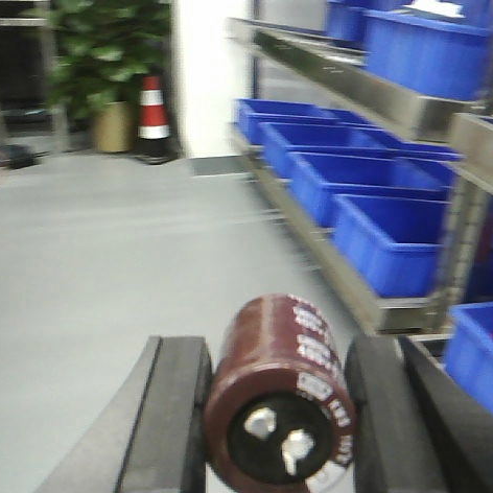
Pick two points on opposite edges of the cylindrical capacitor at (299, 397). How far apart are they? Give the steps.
True span: about 2.9 cm
Edges: (208, 397), (349, 397)
Span in the image = 349 - 208 = 141 px
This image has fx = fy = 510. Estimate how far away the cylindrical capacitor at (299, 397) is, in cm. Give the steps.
Distance = focal length * true span / span in the image = 510 * 2.9 / 141 = 10.5 cm
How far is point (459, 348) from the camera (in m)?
1.10
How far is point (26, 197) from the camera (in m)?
2.82
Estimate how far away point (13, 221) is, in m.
2.54
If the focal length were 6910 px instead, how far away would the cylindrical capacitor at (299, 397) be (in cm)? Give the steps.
Distance = focal length * true span / span in the image = 6910 * 2.9 / 141 = 142.1 cm
